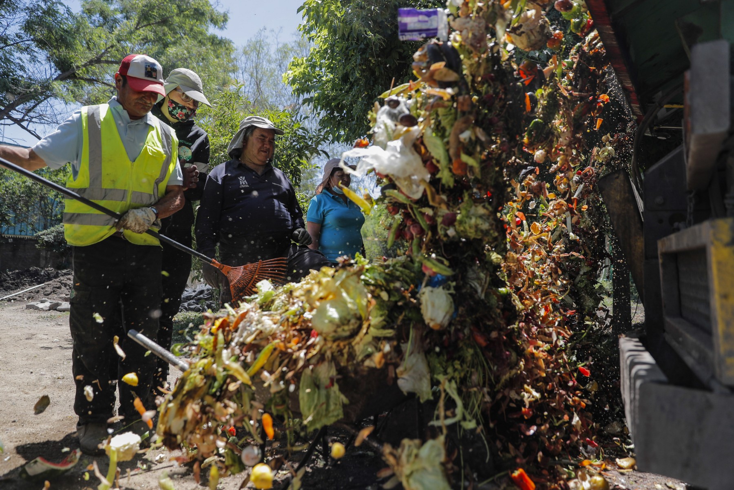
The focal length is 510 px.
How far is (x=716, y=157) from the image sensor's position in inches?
57.4

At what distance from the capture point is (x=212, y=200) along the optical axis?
3791 mm

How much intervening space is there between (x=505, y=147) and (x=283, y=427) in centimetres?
211

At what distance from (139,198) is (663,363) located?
298 centimetres

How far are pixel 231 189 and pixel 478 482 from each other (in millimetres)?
2736

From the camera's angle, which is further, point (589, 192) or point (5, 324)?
point (5, 324)

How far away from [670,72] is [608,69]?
0.46m

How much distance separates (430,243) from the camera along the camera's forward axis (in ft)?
6.41

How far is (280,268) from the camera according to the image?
374 centimetres

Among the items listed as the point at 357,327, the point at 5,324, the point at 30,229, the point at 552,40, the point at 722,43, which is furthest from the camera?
the point at 30,229

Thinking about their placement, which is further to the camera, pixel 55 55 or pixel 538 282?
pixel 55 55

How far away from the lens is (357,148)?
1.99 metres

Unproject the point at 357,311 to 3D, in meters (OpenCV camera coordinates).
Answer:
(-0.03, 0.22, 1.72)

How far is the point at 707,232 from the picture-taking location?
1.24 metres

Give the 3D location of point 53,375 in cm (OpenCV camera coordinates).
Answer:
(-283, 118, 461)

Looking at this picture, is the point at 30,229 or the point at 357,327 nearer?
the point at 357,327

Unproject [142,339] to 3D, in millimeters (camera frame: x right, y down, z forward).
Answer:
(-980, 415, 2240)

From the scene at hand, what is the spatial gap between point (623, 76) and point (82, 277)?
3589mm

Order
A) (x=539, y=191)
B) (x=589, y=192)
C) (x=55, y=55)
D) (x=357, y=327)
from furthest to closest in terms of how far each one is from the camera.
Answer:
(x=55, y=55) > (x=589, y=192) > (x=539, y=191) > (x=357, y=327)

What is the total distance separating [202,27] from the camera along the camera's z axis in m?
17.0

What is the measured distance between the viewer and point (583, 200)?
133 inches

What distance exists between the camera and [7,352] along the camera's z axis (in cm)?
568

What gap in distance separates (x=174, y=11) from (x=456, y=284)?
1722cm
